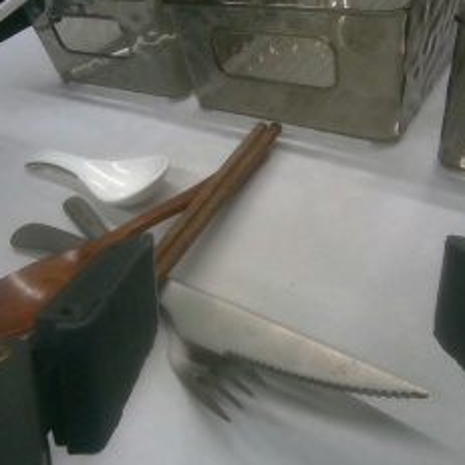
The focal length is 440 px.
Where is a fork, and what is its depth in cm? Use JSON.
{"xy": [208, 377], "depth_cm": 17.2}
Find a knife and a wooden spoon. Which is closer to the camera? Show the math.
Knife: pixel (284, 353), depth ≈ 15.9 cm
Wooden spoon: pixel (21, 286), depth ≈ 19.0 cm
Depths: 15.9 < 19.0
Answer: knife
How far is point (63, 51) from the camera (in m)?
0.37
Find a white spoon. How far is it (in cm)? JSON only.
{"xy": [103, 174], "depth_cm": 26.6}
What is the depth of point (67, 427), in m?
0.07
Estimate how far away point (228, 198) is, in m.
0.24
